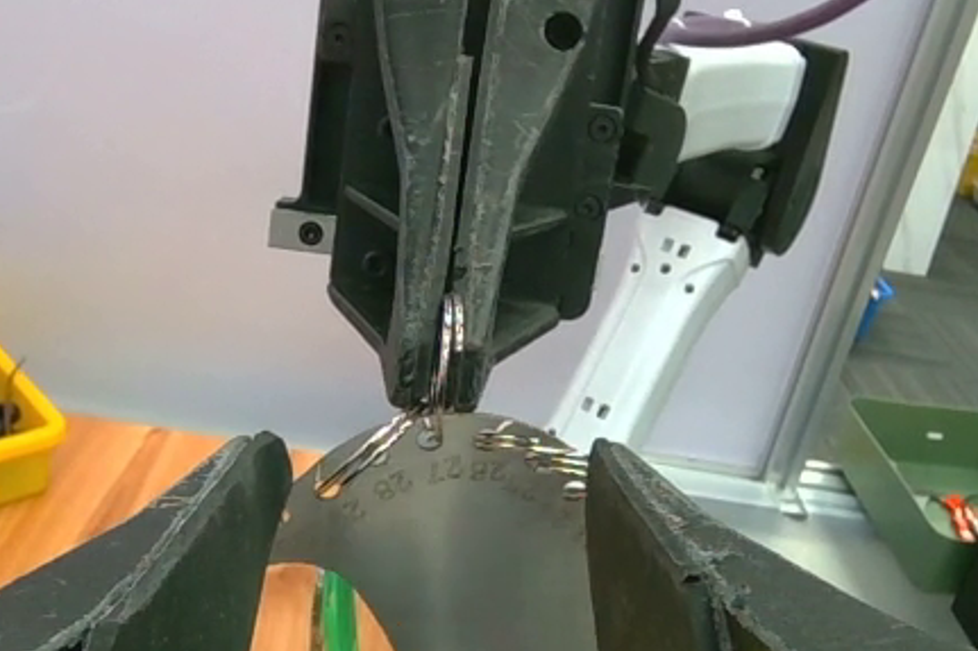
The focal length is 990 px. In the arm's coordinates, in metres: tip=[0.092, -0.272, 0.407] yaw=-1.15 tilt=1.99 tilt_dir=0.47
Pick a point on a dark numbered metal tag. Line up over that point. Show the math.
Dark numbered metal tag: at (475, 563)
Spot straight below the gripper: (423, 459)
Gap right in the image ≈ 0.009 m
Gap up in the image ≈ -0.006 m
Image right, in the arm's axes = (cos(yaw), sin(yaw)) = (cos(-1.15), sin(-1.15)) = (0.408, -0.913)
Image up, in the arm's axes = (-sin(yaw), cos(yaw)) = (0.913, 0.408)
Move = gap right × image right + gap up × image up = 0.009 × (0.408, -0.913) + (-0.006) × (0.913, 0.408) = (-0.002, -0.011) m
Goal = tip + move = (0.092, -0.272) + (-0.002, -0.011) = (0.090, -0.283) m
Length of the move = √((-0.002)² + (-0.011)²) = 0.011 m
Lined up before the move (within 0.02 m)? 0.011 < 0.02, so yes
